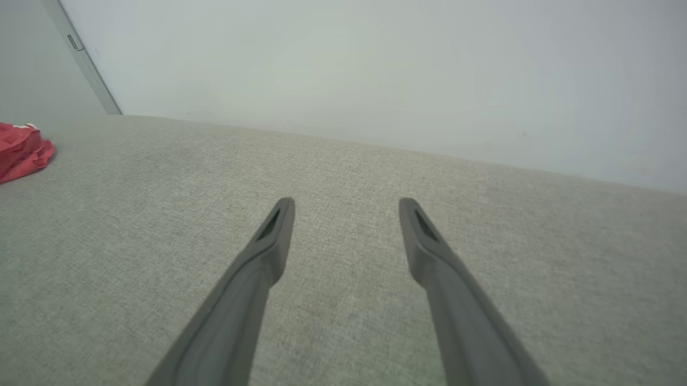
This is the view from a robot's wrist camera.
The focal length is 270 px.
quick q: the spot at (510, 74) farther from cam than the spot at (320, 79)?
no

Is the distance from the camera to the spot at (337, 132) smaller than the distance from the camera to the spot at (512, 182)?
no

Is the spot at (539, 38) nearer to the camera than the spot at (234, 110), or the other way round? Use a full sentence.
Of the spot at (234, 110) and the spot at (539, 38), the shallower in depth is the spot at (539, 38).

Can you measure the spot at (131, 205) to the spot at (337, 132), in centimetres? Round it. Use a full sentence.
A straight line from the spot at (131, 205) to the spot at (337, 132) would be 34 cm long.

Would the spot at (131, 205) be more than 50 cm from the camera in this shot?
no

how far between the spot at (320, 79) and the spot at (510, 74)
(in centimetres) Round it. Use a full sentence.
The estimated distance from the spot at (510, 74) to the spot at (320, 79) is 28 cm.

